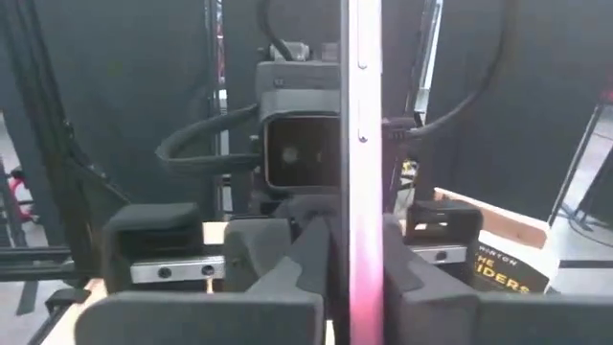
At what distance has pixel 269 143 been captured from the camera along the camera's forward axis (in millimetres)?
173

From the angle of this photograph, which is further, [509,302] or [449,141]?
[449,141]

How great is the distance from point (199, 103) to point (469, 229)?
1.20 m

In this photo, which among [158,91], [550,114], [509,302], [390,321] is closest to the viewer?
[509,302]

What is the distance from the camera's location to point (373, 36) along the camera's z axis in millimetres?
69

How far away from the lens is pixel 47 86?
42.2 cm

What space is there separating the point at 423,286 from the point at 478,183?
5.891 feet

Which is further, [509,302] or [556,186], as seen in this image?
[556,186]

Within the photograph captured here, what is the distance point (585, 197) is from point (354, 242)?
3.36 m

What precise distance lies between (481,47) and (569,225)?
6.760 ft

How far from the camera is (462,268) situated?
179 mm

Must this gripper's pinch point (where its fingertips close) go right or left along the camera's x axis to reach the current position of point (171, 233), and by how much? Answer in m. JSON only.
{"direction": "left", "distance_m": 0.080}

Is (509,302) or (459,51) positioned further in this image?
(459,51)

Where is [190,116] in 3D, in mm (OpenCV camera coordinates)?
(-468, -231, 1237)

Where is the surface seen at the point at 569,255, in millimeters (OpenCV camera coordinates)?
(1805, 557, 2128)

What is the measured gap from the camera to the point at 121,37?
1.11m

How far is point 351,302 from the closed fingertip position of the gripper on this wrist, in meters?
0.04

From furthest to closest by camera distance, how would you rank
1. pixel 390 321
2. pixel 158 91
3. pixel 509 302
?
pixel 158 91 → pixel 390 321 → pixel 509 302

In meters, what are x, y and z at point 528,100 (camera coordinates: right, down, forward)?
(1.052, -0.355, 1.473)

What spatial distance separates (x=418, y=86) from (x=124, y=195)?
116.3cm

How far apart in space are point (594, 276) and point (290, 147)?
2.60 meters

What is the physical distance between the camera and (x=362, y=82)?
0.07m

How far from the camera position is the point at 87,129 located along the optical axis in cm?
122.0

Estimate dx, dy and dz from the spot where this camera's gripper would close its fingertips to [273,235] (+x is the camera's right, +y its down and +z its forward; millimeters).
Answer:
(-27, 10, 37)

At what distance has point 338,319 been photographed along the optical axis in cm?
7.2

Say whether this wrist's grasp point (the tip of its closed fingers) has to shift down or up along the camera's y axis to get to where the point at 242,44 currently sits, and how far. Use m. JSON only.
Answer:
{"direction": "up", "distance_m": 0.499}

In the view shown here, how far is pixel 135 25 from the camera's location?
3.605 feet
